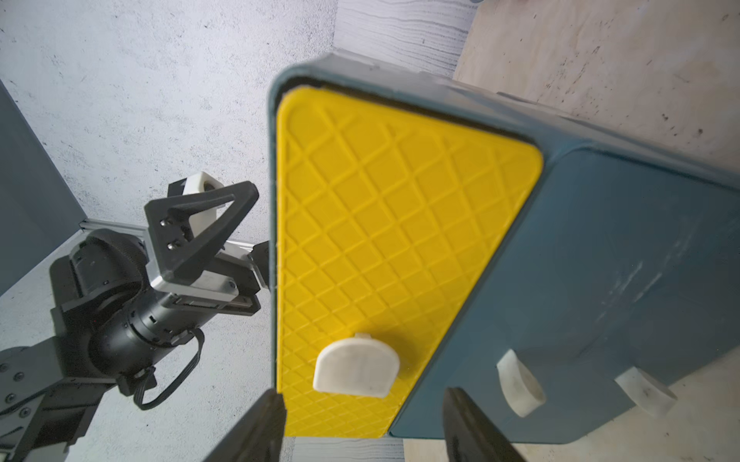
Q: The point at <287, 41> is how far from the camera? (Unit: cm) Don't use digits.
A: Fifty-two centimetres.
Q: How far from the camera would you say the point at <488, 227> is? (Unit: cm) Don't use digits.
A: Eight centimetres.
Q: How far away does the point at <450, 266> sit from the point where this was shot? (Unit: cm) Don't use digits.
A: Nine centimetres.
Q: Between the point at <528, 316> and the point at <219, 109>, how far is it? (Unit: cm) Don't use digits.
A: Seventy centimetres.
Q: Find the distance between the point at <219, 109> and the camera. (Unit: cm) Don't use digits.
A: Sixty centimetres.
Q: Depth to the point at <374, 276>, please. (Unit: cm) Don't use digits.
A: Nine centimetres.
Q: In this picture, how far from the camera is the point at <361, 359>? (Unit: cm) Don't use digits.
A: Ten centimetres.
